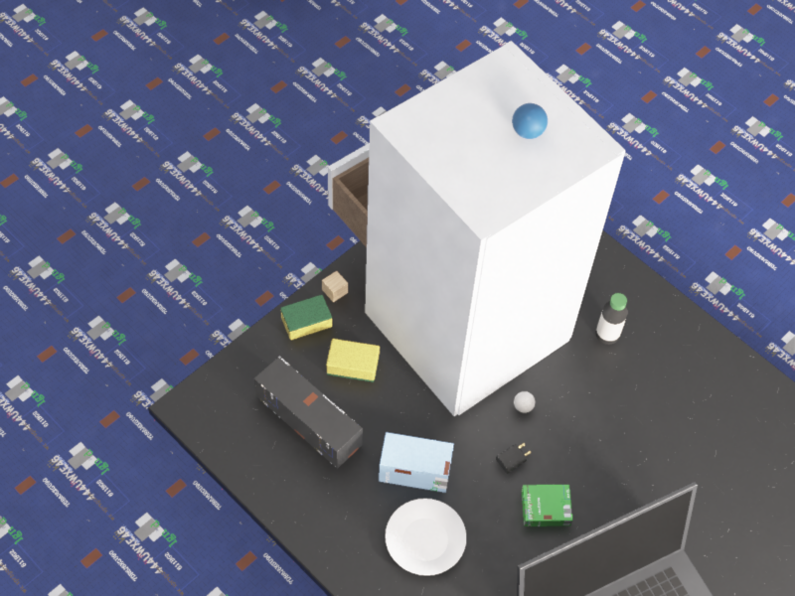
the cube @ (x=335, y=286) distance from viewpoint (m):
2.6
the ball @ (x=530, y=120) distance from viewpoint (m):
2.1
the box @ (x=547, y=506) distance from viewpoint (m):
2.4
the spot at pixel (x=409, y=338) distance from viewpoint (m):
2.5
the spot at pixel (x=333, y=142) distance from viewpoint (m):
3.7
the spot at pixel (x=766, y=267) distance from viewpoint (m):
3.5
the spot at pixel (x=336, y=405) distance to camera (m):
2.4
